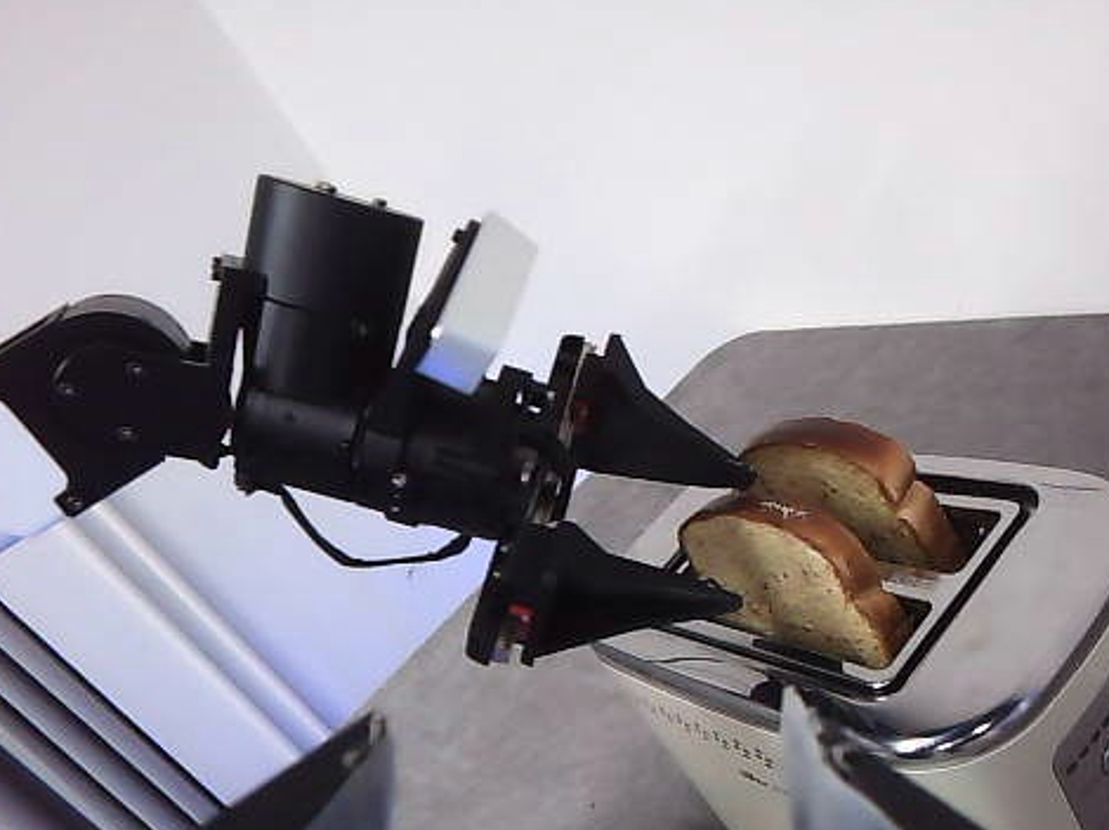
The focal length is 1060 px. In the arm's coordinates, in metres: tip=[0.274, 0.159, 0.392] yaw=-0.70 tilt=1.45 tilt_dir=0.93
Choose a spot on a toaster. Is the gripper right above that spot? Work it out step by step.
Toaster: at (1051, 701)
Spot straight below the gripper: below the image
Error right in the image ≈ 0.079 m
Error up in the image ≈ 0.190 m
Image right, in the arm's axes = (cos(yaw), sin(yaw)) = (cos(-0.70), sin(-0.70)) = (0.765, -0.644)
Image up, in the arm's axes = (-sin(yaw), cos(yaw)) = (0.644, 0.765)
Move = error right × image right + error up × image up = 0.079 × (0.765, -0.644) + 0.190 × (0.644, 0.765) = (0.183, 0.094) m
New position = tip + move = (0.274, 0.159) + (0.183, 0.094) = (0.457, 0.253) m
Length of the move = √(0.183² + 0.094²) = 0.206 m
Lined up (within 0.02 m)? 0.206 ≥ 0.02, so no
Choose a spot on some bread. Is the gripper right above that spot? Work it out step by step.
Bread: at (803, 574)
Spot straight below the gripper: below the image
Error right in the image ≈ 0.016 m
Error up in the image ≈ 0.271 m
Image right, in the arm's axes = (cos(yaw), sin(yaw)) = (cos(-0.70), sin(-0.70)) = (0.765, -0.644)
Image up, in the arm's axes = (-sin(yaw), cos(yaw)) = (0.644, 0.765)
Move = error right × image right + error up × image up = 0.016 × (0.765, -0.644) + 0.271 × (0.644, 0.765) = (0.187, 0.197) m
New position = tip + move = (0.274, 0.159) + (0.187, 0.197) = (0.461, 0.356) m
Length of the move = √(0.187² + 0.197²) = 0.272 m
Lined up (within 0.02 m)? 0.272 ≥ 0.02, so no
